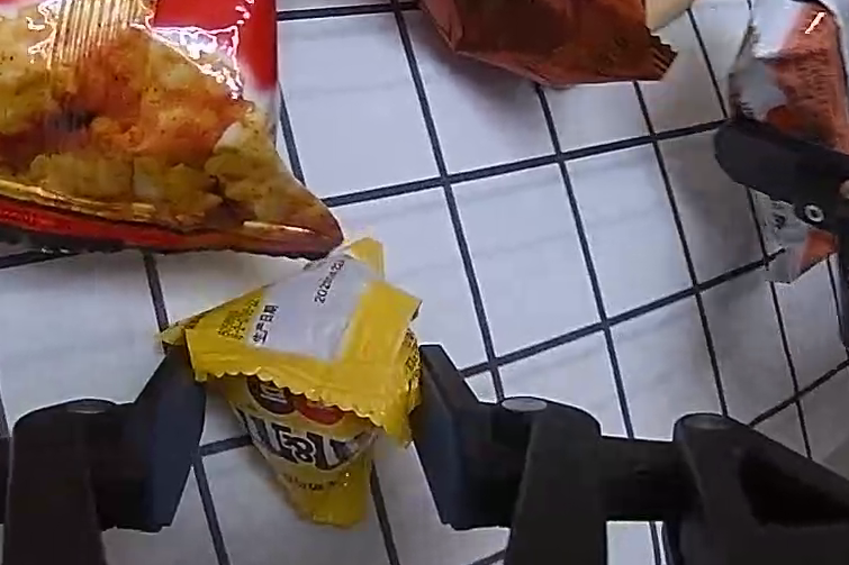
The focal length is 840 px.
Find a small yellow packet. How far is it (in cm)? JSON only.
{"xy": [312, 357], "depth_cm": 13.6}
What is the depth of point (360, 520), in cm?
17.4
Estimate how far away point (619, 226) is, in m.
0.222
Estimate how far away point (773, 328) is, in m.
0.234
